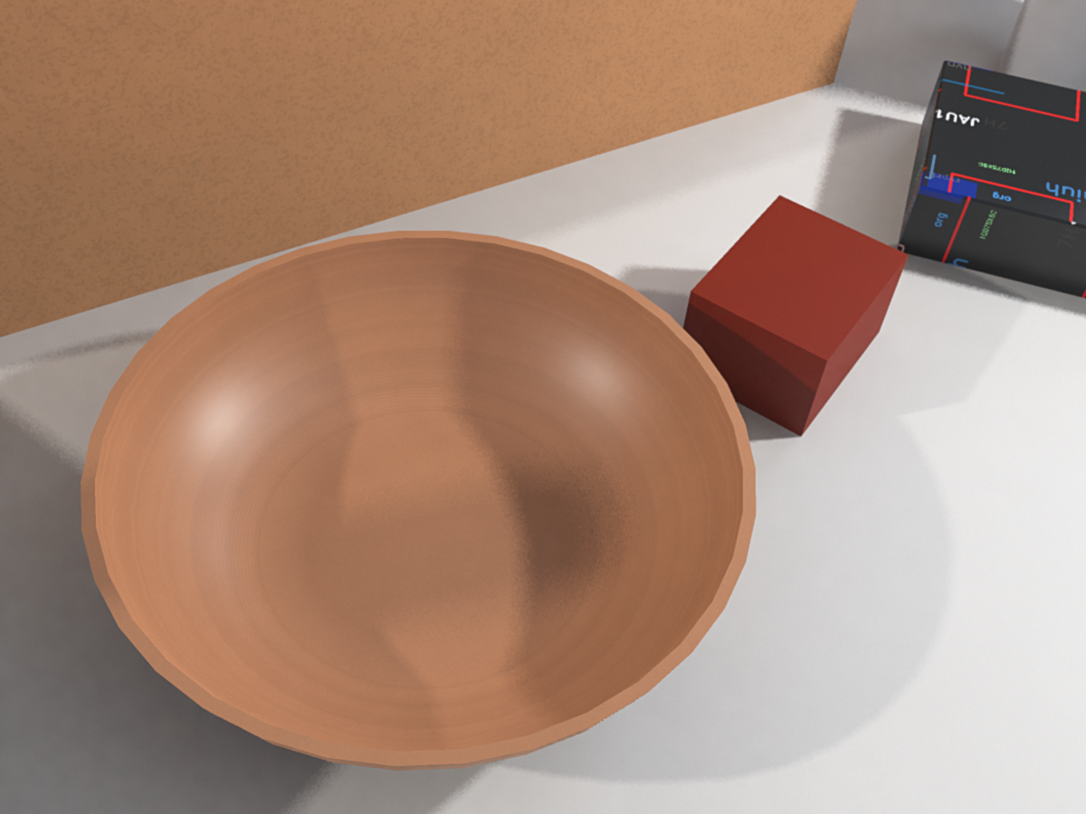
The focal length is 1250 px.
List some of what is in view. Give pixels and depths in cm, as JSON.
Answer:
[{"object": "block", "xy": [793, 310], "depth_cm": 33.7}]

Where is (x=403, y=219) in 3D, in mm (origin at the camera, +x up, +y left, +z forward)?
(60, 45, 398)

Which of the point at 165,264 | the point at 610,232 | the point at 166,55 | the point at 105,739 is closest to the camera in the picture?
the point at 105,739

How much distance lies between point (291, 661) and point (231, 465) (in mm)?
58

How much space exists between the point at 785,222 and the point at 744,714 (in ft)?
0.473

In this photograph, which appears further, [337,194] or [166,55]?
[337,194]

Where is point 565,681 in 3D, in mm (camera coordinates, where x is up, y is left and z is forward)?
(-62, -5, 282)

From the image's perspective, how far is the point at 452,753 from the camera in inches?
9.48

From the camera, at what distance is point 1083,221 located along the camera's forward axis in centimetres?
37.5

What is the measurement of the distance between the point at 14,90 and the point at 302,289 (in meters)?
0.084

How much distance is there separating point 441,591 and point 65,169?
0.149 m

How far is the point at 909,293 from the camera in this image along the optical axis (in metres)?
0.390

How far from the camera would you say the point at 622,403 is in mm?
330

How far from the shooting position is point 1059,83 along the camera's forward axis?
43.9 cm

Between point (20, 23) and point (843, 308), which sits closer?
point (20, 23)

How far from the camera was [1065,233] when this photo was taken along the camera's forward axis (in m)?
0.377

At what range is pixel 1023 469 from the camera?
1.136ft

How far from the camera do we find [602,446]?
0.329m
